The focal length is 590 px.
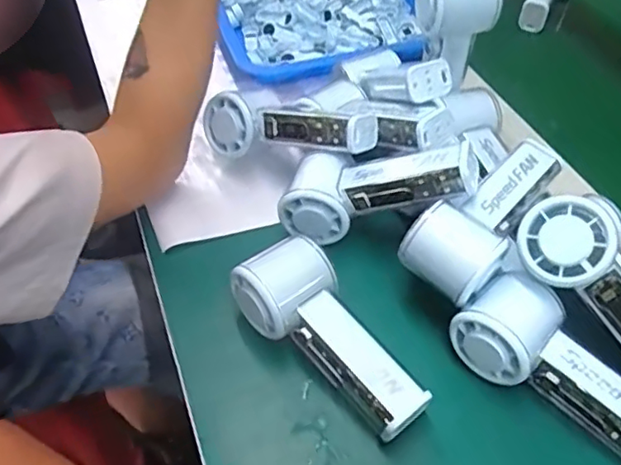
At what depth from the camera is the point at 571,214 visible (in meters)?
0.370

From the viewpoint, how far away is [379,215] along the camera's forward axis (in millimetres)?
456

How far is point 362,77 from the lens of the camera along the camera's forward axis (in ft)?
1.792

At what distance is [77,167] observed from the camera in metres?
0.395

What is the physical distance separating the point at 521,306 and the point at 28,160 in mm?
333

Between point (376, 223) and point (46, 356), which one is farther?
point (46, 356)

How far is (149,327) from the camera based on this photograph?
2.141 feet

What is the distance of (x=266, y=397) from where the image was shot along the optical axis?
0.399 m

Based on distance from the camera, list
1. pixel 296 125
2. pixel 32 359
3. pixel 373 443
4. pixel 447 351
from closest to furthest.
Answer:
1. pixel 373 443
2. pixel 447 351
3. pixel 296 125
4. pixel 32 359

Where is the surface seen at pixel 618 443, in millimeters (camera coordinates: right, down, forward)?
(191, 131, 364)

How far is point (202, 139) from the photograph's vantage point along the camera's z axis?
0.561m

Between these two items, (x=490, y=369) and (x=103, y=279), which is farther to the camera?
(x=103, y=279)

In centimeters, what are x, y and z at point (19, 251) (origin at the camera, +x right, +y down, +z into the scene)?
(-19.1, 1.3, 38.5)

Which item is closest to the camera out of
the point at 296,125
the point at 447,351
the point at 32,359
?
the point at 447,351

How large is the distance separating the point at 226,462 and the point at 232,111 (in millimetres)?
287

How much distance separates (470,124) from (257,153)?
193 millimetres

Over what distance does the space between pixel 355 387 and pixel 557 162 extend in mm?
238

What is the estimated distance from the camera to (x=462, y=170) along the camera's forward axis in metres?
0.410

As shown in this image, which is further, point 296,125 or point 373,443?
point 296,125

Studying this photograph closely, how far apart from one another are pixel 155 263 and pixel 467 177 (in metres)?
0.248

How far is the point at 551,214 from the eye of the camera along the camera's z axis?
37.5 cm

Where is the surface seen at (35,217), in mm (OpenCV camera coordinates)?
(-178, -10, 379)

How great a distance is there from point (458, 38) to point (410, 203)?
17.0 centimetres
